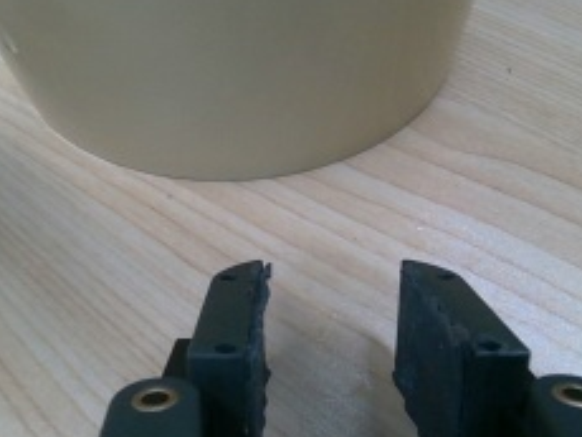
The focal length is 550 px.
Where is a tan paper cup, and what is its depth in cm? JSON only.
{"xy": [208, 71], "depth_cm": 11.0}
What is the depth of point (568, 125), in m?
0.149
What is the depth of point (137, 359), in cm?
11.3
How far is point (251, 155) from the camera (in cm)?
13.1
